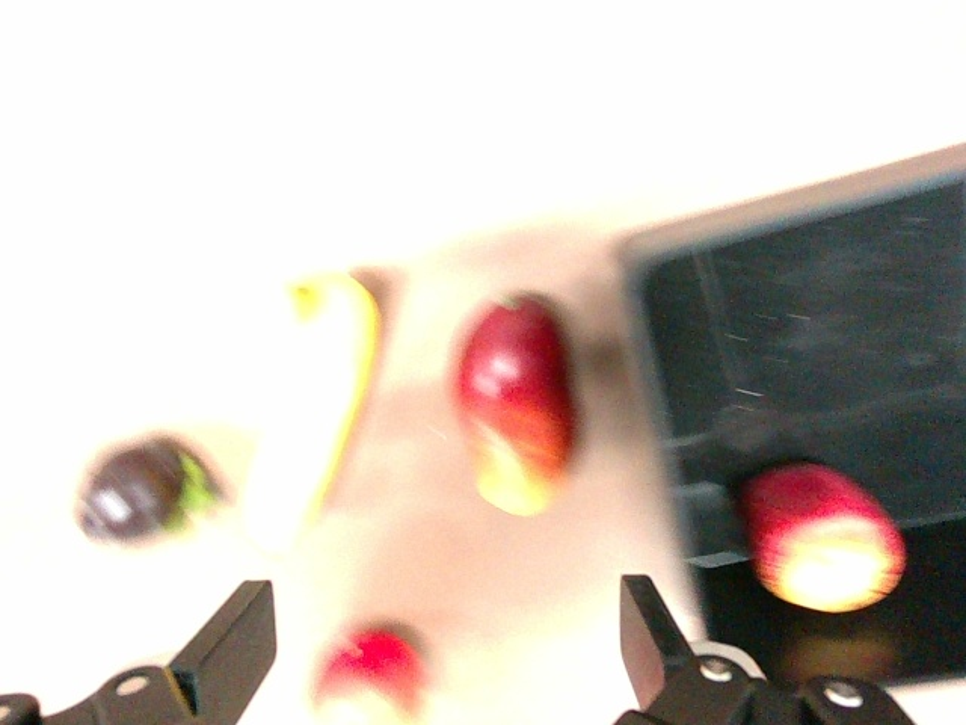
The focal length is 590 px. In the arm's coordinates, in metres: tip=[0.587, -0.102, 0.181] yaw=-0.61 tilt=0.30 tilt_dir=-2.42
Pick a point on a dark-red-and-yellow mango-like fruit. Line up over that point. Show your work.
Dark-red-and-yellow mango-like fruit: pixel (516, 399)
Spot straight below the gripper: (485, 398)
Gap right in the picture ≈ 0.015 m
Gap up in the picture ≈ 0.001 m
Picture right, in the arm's axes = (cos(yaw), sin(yaw)) = (cos(-0.61), sin(-0.61)) = (0.820, -0.573)
Picture up, in the arm's axes = (-sin(yaw), cos(yaw)) = (0.573, 0.820)
Move = gap right × picture right + gap up × picture up = 0.015 × (0.820, -0.573) + 0.001 × (0.573, 0.820) = (0.013, -0.008) m
New position = tip + move = (0.587, -0.102) + (0.013, -0.008) = (0.600, -0.110) m
Distance to move = √(0.013² + (-0.008)²) = 0.015 m
Lined up before moving (within 0.02 m)? 0.015 < 0.02, so yes
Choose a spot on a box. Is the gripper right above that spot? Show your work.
Box: pixel (815, 317)
Spot straight below the gripper: (485, 398)
Gap right in the picture ≈ 0.176 m
Gap up in the picture ≈ 0.026 m
Picture right, in the arm's axes = (cos(yaw), sin(yaw)) = (cos(-0.61), sin(-0.61)) = (0.820, -0.573)
Picture up, in the arm's axes = (-sin(yaw), cos(yaw)) = (0.573, 0.820)
Move = gap right × picture right + gap up × picture up = 0.176 × (0.820, -0.573) + 0.026 × (0.573, 0.820) = (0.159, -0.080) m
New position = tip + move = (0.587, -0.102) + (0.159, -0.080) = (0.746, -0.182) m
Distance to move = √(0.159² + (-0.080)²) = 0.178 m
Lined up (within 0.02 m)? 0.178 ≥ 0.02, so no
